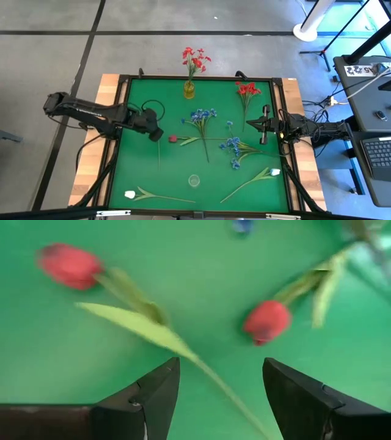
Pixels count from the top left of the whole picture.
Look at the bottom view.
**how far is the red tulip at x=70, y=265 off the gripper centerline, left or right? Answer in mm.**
It's 112 millimeters to the left.

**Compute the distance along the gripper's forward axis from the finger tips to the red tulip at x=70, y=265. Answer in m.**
Approx. 0.068 meters.

